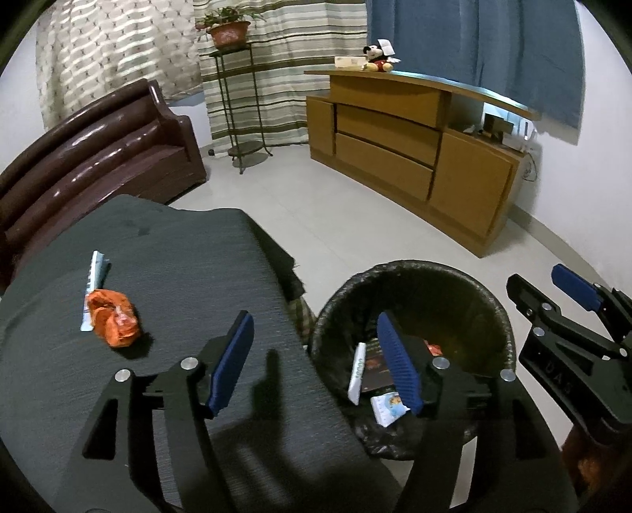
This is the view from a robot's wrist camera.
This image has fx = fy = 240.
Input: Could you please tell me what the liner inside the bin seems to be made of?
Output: It seems to be made of thin black plastic.
Input: Quick one: depth of pixel <395, 109>?
Output: roughly 0.889 m
Input: Compute the depth of the crumpled orange wrapper at <114, 318> in camera coordinates.
Output: roughly 0.124 m
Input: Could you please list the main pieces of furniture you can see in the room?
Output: Sofa, wooden cabinet, plant stand, covered table
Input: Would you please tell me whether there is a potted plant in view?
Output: Yes, there is a potted plant near the striped curtain.
Input: How far does the dark worktop at <177, 257> lie from the point of view of this shot?
Output: roughly 0.204 m
Input: Looking at this photo, what's the depth of pixel <513, 171>?
Output: roughly 0.625 m
